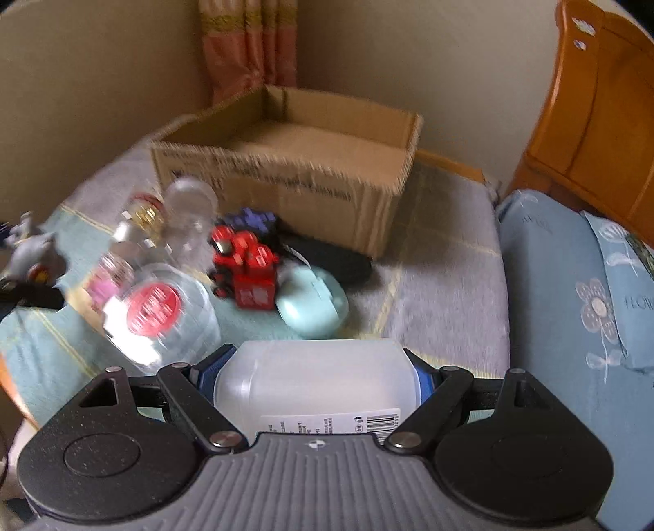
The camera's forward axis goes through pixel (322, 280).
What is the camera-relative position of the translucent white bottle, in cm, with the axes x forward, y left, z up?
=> (10.5, 0.0, -3.6)
